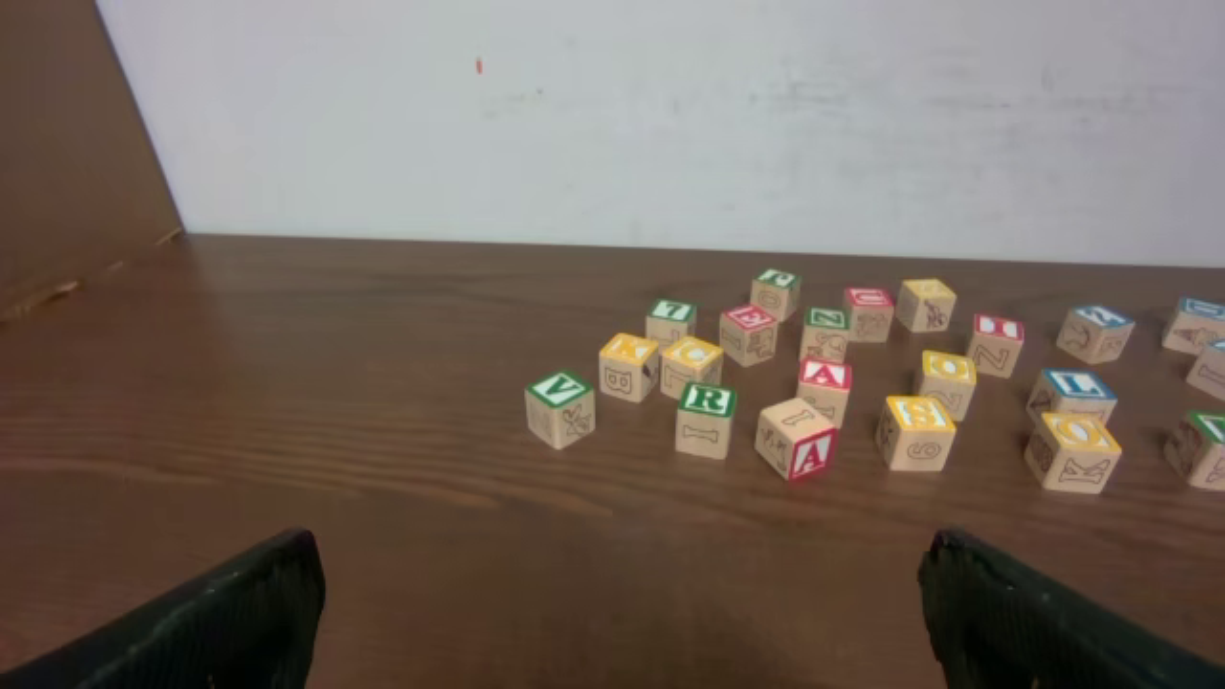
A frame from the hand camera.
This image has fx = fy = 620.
### Am I right that the block located at (559, 395) is wider than 10 cm? Reply YES or NO.
NO.

### Length of the straight line joining the cube located at (1074, 452) and the block located at (559, 395) in cm? Leave out the unit.
27.5

